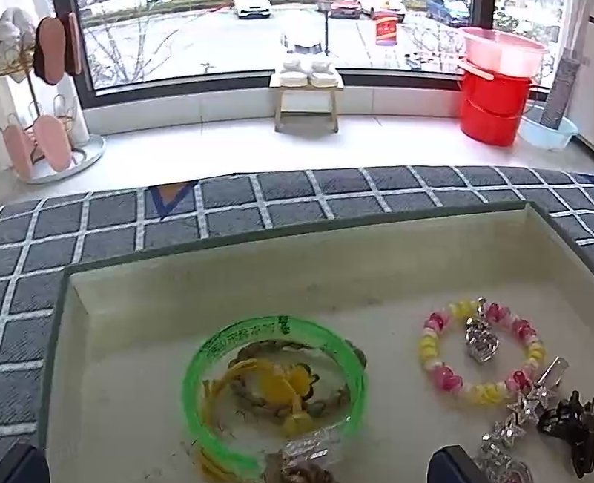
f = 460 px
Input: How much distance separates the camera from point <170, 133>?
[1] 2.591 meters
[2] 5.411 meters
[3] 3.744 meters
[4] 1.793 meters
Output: 4
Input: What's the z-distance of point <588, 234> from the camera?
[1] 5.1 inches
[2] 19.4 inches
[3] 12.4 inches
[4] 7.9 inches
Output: 3
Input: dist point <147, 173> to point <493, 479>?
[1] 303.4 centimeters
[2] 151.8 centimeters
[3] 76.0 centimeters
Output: 2
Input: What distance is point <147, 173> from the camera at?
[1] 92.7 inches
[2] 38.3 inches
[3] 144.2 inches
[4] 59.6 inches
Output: 4
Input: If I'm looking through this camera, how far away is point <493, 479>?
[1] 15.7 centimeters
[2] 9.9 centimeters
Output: 1
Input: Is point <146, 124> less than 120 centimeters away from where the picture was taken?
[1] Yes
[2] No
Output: 2
